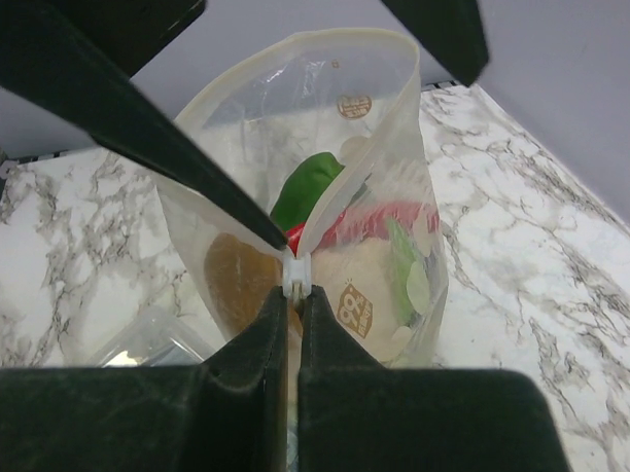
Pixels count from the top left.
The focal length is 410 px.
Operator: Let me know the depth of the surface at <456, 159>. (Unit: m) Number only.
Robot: 0.536
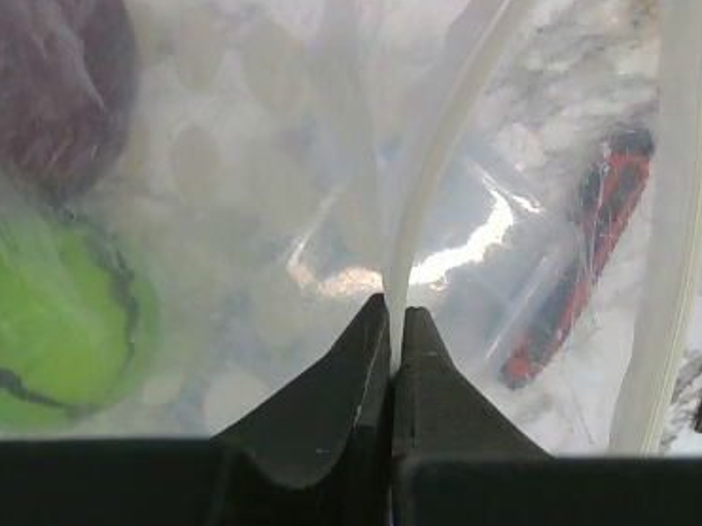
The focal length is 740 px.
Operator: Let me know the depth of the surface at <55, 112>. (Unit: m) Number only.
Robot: 0.304
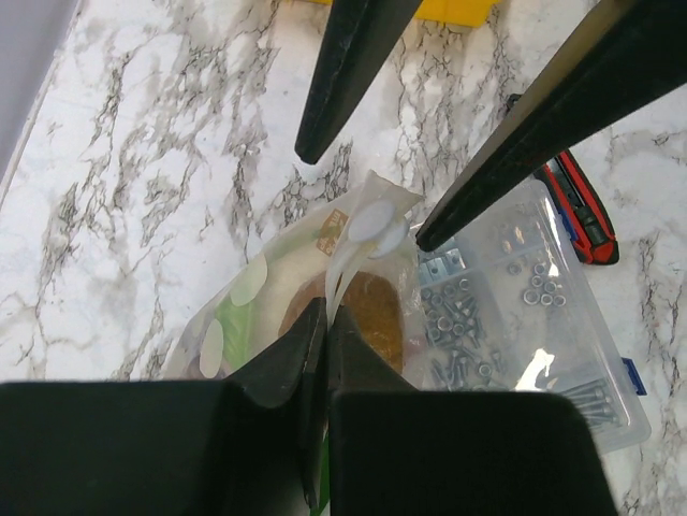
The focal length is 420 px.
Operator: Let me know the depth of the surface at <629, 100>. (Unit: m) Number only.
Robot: 0.069
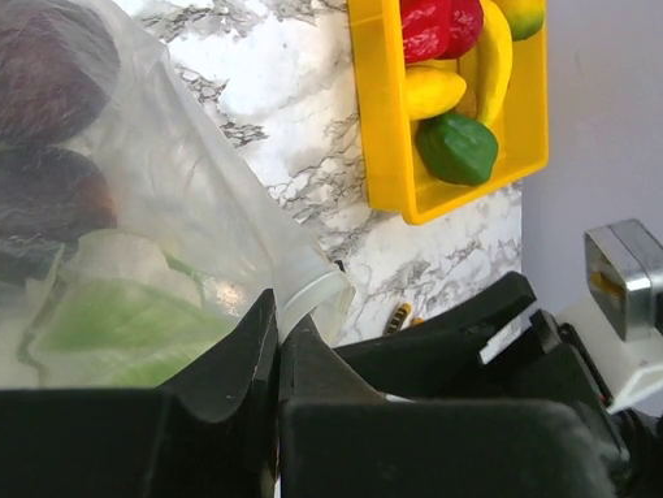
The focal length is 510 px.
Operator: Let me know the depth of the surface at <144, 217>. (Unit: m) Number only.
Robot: 0.281
